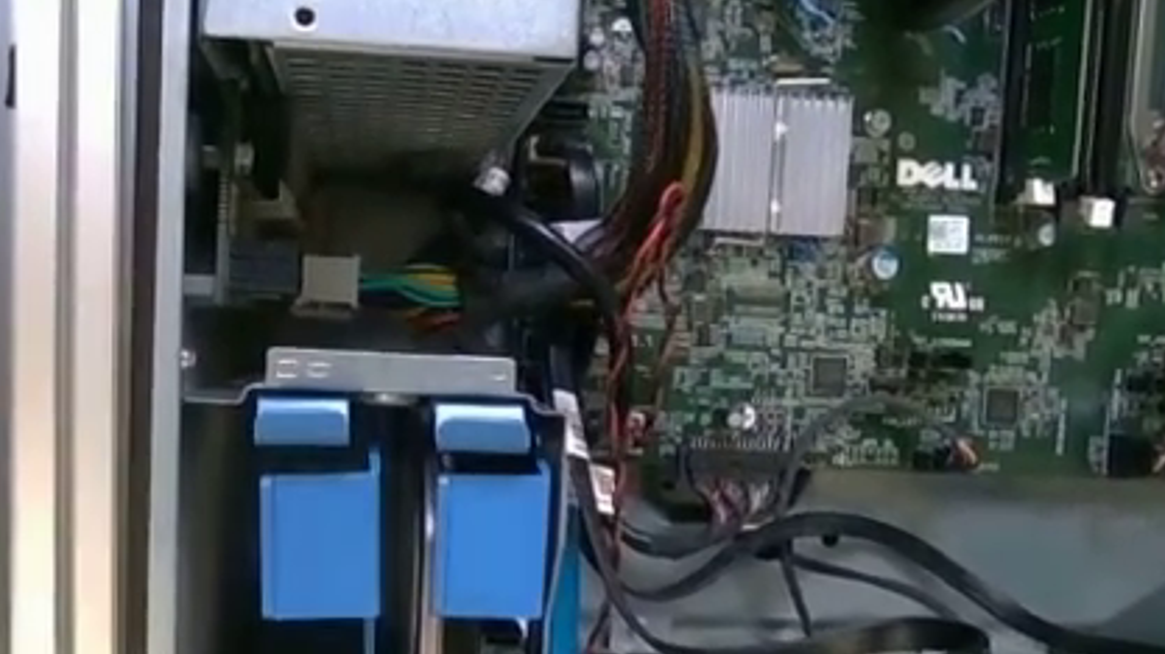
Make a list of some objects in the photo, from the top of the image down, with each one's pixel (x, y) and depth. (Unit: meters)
silver heatsink: [783, 152]; 0.329 m
black cable: [529, 230]; 0.258 m
black cable: [819, 426]; 0.345 m

